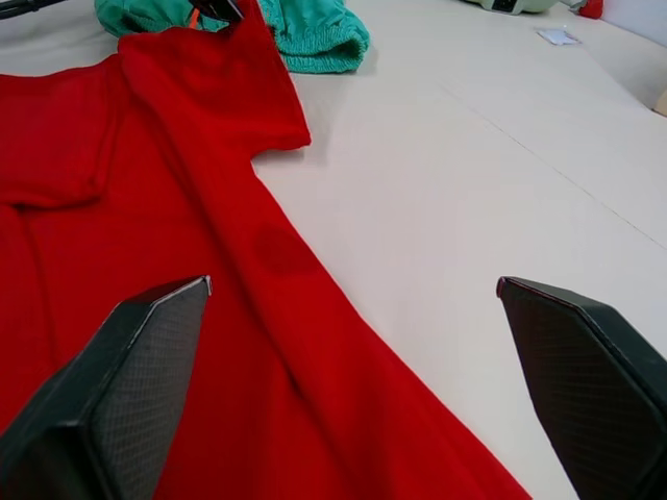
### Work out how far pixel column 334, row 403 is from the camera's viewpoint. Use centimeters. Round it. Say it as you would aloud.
Sixteen centimetres.

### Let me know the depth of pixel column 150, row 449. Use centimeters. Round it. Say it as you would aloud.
Seven centimetres.

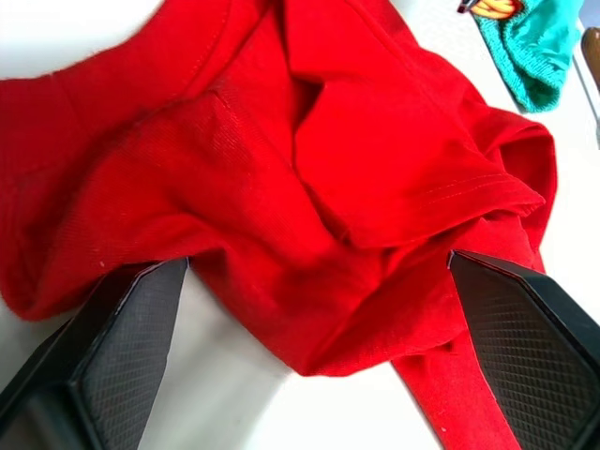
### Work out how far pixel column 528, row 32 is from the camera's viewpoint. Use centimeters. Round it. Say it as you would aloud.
Thirty-two centimetres.

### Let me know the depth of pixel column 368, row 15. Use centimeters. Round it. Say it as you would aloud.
Fourteen centimetres.

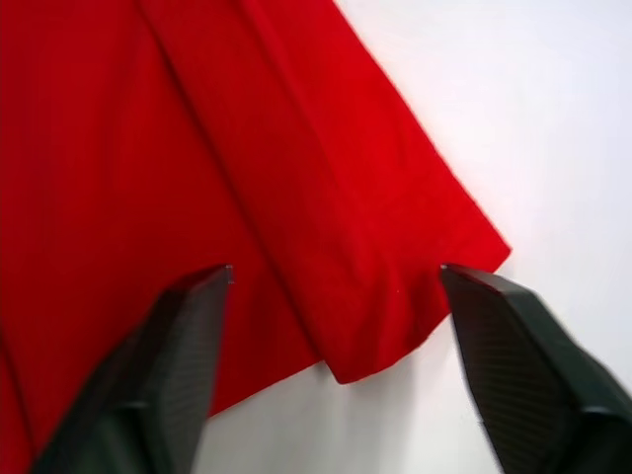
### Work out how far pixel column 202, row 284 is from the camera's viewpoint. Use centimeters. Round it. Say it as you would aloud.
Eight centimetres.

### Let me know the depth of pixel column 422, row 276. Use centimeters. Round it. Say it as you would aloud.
Eleven centimetres.

